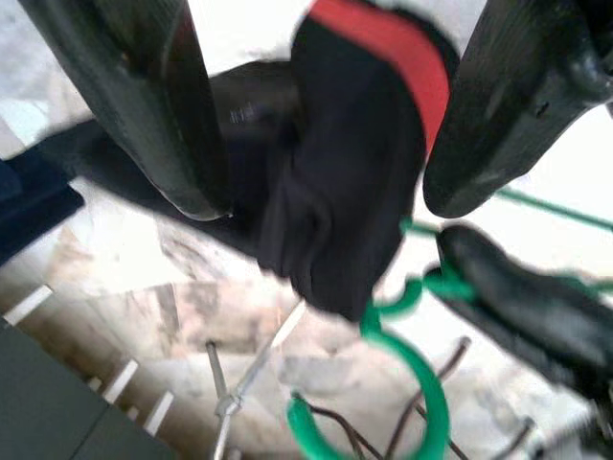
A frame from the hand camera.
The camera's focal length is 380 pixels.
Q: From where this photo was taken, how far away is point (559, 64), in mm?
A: 72
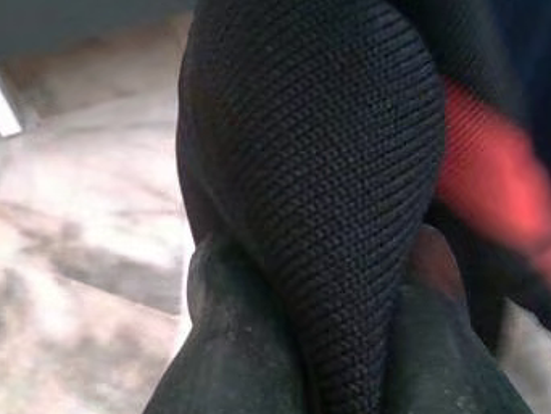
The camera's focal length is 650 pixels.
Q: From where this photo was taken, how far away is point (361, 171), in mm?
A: 65
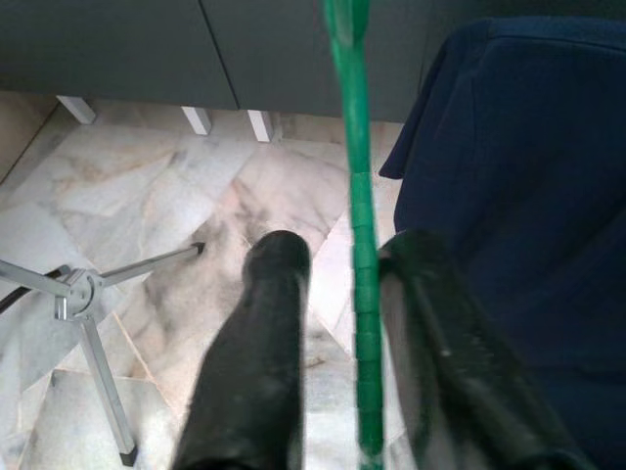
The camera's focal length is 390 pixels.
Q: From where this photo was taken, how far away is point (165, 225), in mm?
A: 968
